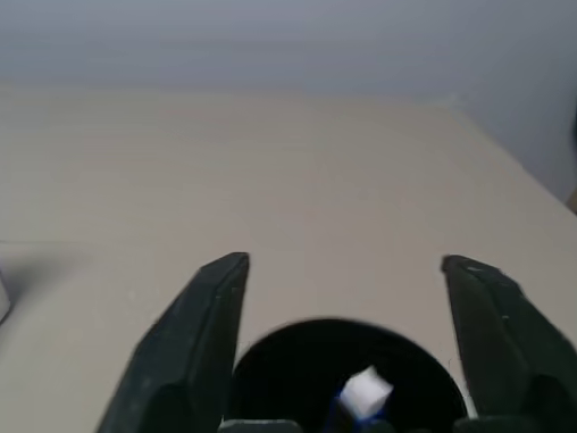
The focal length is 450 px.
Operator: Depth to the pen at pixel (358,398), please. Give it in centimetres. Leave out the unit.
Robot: 17.5
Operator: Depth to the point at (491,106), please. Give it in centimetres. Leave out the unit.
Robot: 142.0
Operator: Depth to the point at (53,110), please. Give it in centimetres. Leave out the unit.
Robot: 81.0
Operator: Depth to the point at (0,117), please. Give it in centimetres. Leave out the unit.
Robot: 76.2
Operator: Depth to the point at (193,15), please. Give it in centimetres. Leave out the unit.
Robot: 119.8
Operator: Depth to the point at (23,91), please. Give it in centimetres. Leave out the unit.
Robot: 91.8
